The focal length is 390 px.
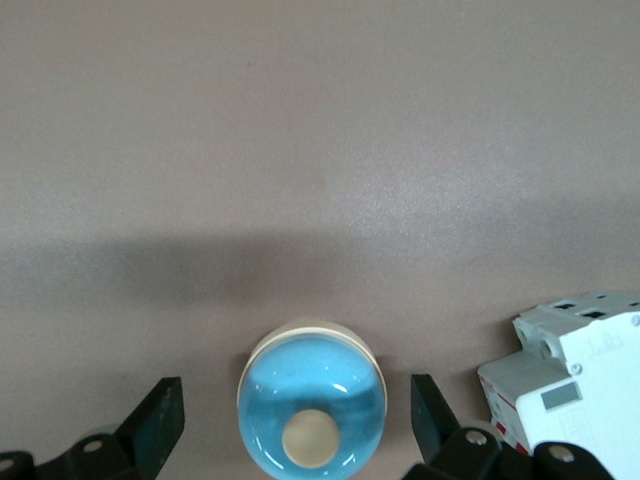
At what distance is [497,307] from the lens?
0.174 meters

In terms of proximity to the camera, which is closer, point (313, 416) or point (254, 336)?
point (313, 416)

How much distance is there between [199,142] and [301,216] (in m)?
0.056

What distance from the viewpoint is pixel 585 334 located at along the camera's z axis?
140 millimetres

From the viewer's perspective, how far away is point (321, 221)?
6.76 inches

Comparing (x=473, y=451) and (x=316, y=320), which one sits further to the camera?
(x=316, y=320)

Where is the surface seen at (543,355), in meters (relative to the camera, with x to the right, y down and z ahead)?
(0.088, 0.045, 0.153)

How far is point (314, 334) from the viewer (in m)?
0.160

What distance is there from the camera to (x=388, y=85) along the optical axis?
0.171m

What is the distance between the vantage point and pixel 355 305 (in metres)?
0.173

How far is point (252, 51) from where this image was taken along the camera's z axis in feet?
0.557

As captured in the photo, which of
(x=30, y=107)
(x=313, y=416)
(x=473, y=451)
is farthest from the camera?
(x=30, y=107)

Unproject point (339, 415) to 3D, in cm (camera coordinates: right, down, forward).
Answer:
(0.6, 6.2, 13.6)

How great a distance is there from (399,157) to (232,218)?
0.079m

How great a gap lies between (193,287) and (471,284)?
124 mm

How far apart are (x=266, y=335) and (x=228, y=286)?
2.8 cm

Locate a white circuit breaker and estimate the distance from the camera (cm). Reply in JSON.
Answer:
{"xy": [574, 386], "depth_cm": 14.0}

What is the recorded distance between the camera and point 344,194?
0.172 m
